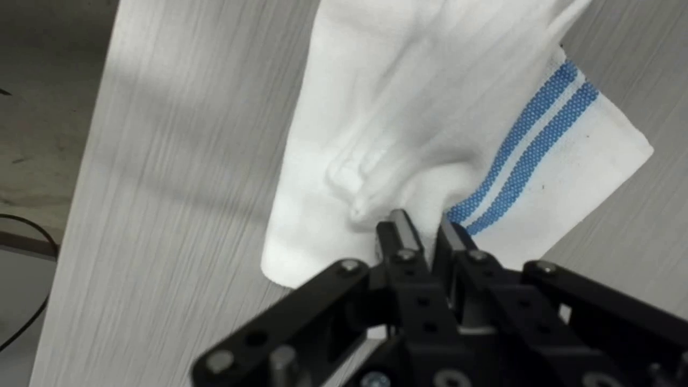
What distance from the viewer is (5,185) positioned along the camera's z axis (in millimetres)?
1048

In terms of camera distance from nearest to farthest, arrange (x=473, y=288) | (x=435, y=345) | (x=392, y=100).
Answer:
(x=435, y=345) → (x=473, y=288) → (x=392, y=100)

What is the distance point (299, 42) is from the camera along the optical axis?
172 millimetres

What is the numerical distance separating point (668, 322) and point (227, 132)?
0.557 feet

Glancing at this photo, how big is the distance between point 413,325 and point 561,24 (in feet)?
0.429

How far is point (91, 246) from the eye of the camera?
186 mm

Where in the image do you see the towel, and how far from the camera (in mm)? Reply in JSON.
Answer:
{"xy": [424, 123], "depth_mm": 164}

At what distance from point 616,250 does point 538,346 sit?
21.0 centimetres

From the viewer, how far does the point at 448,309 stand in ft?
0.314

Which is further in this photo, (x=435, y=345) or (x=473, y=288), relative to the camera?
(x=473, y=288)

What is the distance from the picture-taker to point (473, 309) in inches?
4.60

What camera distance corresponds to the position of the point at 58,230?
1.105m

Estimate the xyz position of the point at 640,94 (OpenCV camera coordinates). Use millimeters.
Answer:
(159, -55, 214)

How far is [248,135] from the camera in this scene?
18.3cm

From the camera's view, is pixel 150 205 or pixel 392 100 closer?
pixel 392 100

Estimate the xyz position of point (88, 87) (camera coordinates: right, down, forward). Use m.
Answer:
(-0.650, -0.272, 0.997)

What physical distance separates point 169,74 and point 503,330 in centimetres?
15.8

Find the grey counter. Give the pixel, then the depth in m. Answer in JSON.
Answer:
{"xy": [187, 161], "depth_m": 0.182}

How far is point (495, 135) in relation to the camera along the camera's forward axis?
0.166 metres
